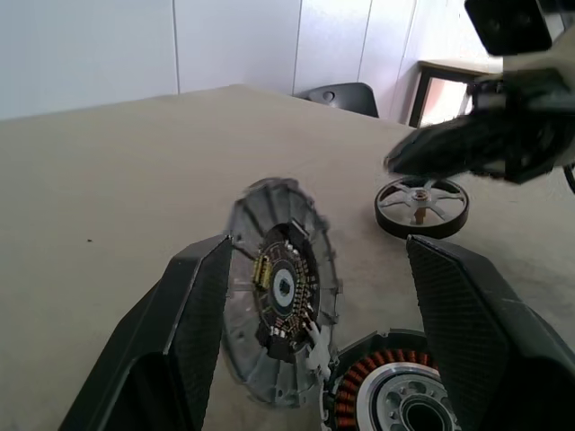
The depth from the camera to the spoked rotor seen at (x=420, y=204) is 29.7 cm.
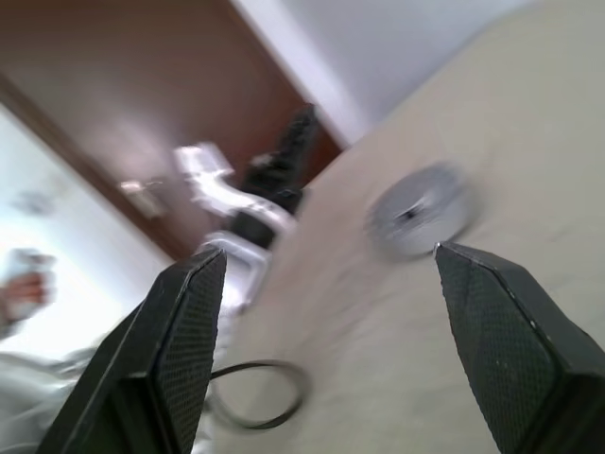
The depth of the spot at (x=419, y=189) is 34.7 cm.
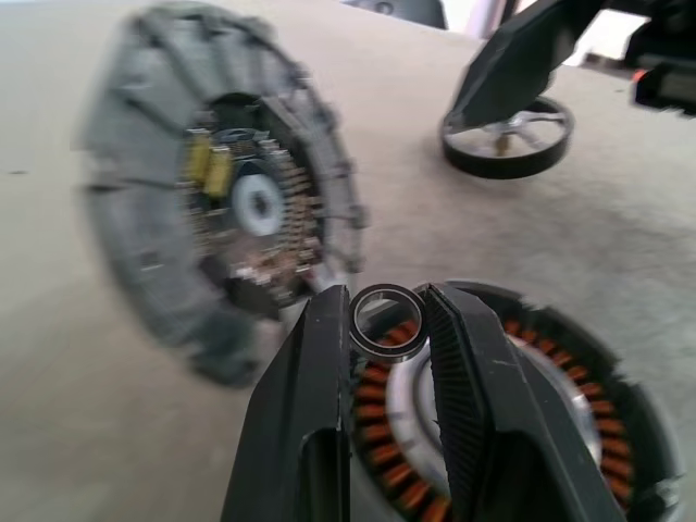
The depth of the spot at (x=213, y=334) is 8.4 cm.
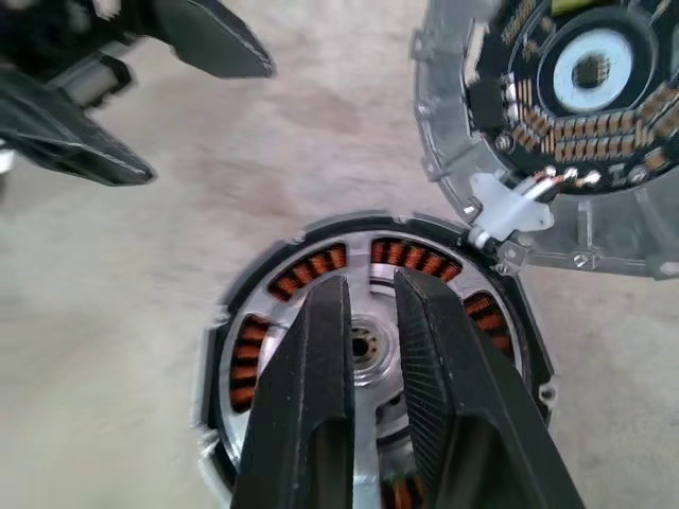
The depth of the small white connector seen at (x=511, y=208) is 10.5 cm.
